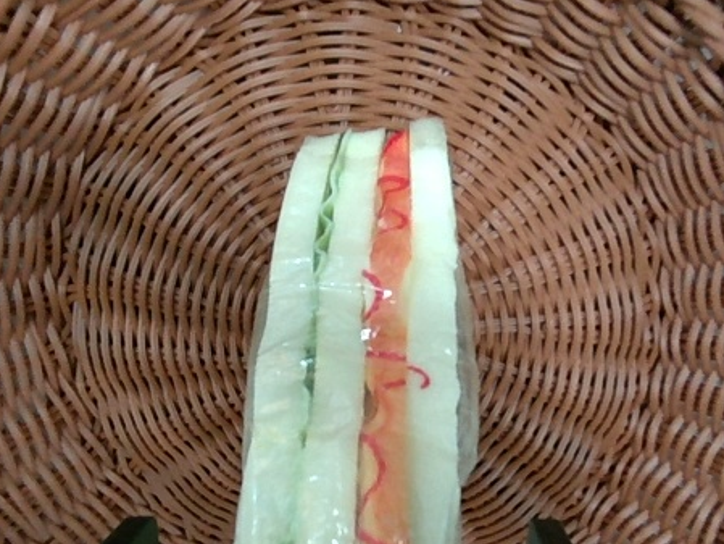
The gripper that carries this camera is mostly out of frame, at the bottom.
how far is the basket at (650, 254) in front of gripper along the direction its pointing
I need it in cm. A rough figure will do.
Looks like 7 cm.
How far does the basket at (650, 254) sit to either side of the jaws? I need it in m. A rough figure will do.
Should be 0.10 m right.
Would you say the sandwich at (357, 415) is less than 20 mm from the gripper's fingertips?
no
